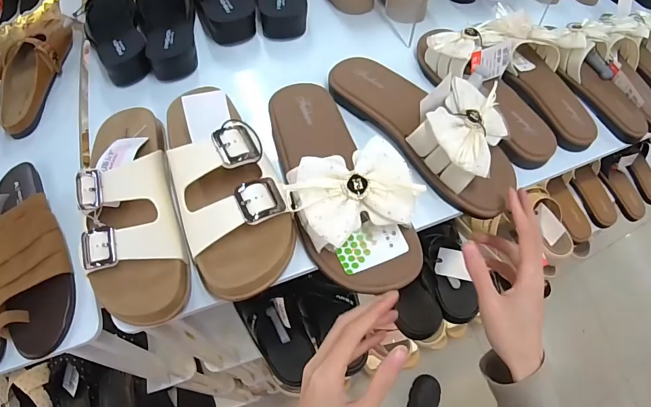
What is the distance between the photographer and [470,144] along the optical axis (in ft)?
1.203

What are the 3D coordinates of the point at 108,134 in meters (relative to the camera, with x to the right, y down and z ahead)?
(-0.236, -0.077, 0.407)

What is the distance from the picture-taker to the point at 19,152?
429 mm

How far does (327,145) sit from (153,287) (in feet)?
0.689

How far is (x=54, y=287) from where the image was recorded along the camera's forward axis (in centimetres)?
34.3

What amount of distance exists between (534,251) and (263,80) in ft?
1.174

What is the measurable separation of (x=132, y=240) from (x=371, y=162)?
21.2 cm

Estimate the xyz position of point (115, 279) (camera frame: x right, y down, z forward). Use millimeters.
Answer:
(-186, 64, 332)

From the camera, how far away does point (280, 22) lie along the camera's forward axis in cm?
50.9

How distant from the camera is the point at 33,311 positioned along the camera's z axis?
33.3 cm

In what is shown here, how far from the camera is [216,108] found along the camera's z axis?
0.386 metres

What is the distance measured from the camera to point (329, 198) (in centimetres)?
33.8

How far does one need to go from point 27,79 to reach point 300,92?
0.418 m

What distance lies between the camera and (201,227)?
0.343 m

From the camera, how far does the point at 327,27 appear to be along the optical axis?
54.6 centimetres

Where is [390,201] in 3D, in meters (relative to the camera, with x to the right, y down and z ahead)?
(0.053, -0.002, 0.340)

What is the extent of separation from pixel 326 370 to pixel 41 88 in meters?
0.506

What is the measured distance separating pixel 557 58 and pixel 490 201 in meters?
0.271
